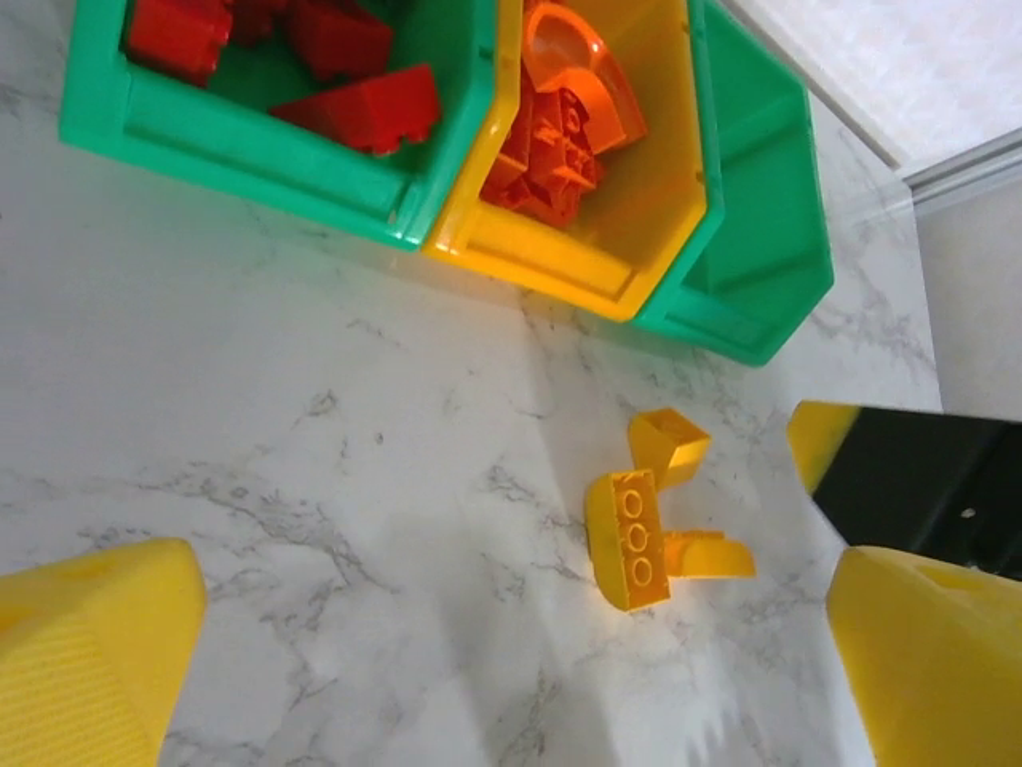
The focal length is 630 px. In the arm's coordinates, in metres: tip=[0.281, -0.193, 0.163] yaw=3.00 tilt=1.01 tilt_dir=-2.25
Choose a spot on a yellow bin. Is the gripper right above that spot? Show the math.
Yellow bin: at (601, 264)
Where the gripper would land: (231, 567)
Error right in the image: about 0.132 m
Error up in the image: about 0.138 m
Image right, in the arm's axes = (cos(yaw), sin(yaw)) = (cos(3.00), sin(3.00)) = (-0.990, 0.141)
Image up, in the arm's axes = (-sin(yaw), cos(yaw)) = (-0.141, -0.990)
Move = error right * image right + error up * image up = 0.132 * (-0.990, 0.141) + 0.138 * (-0.141, -0.990) = (-0.150, -0.118) m
Target = tip + move = (0.281, -0.193) + (-0.150, -0.118) = (0.131, -0.311) m
Length of the move = sqrt((-0.150)^2 + (-0.118)^2) = 0.191 m
Lined up (within 0.02 m)? 0.191 >= 0.02, so no
